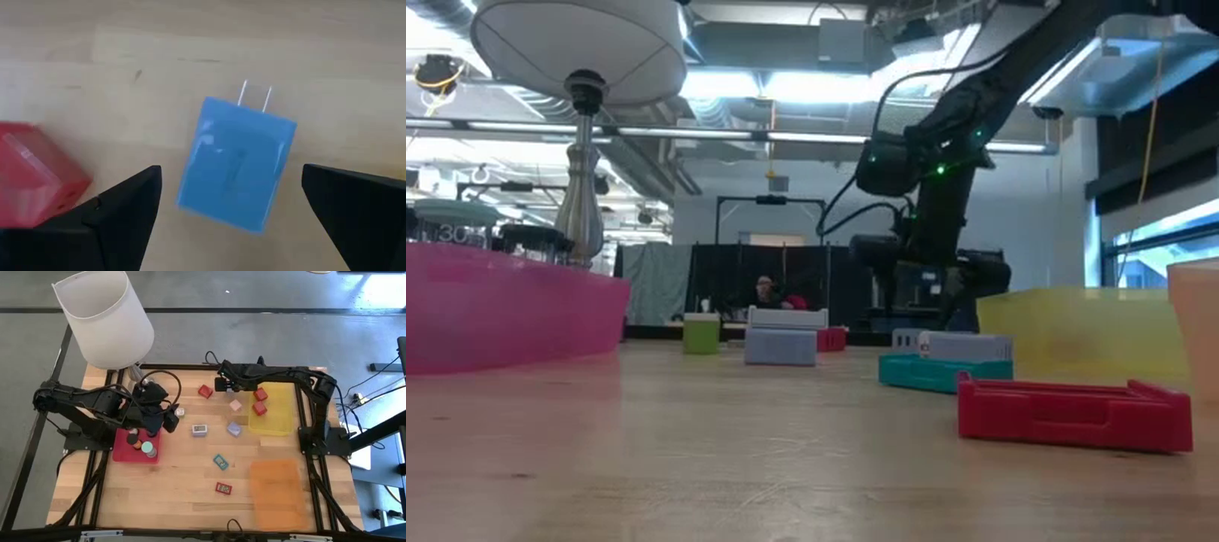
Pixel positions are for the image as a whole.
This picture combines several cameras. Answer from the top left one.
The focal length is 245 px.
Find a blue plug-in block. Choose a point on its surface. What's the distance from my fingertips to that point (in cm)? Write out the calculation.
Where the fingertips would meet: pixel (235, 176), depth ≈ 10.9 cm
Blue plug-in block: pixel (236, 175), depth ≈ 11.0 cm
Ahead = object depth - fingertip depth = 11.0 - 10.9 = 0.1 cm
Right of the fingertips ≈ 0.0 cm
Down from the fingertips ≈ 0.0 cm
Distance = sqrt(ahead^2 + right^2 + down^2) = sqrt(0.1^2 + 0.0^2 + 0.0^2) = 0.1 cm
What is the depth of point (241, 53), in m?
0.141
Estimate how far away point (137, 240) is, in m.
0.080
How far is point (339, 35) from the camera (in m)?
0.134
